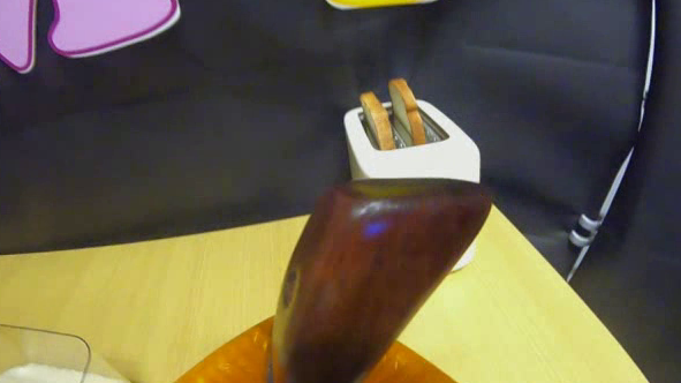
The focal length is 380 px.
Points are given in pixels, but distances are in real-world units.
- distance from pixel (471, 295) to pixel (467, 291): 1 cm
- est. distance pixel (582, 316) to pixel (377, 323): 37 cm
- camera-to-pixel (582, 316) distance: 31 cm
- estimated 3D distance, pixel (486, 225) to pixel (546, 80): 24 cm
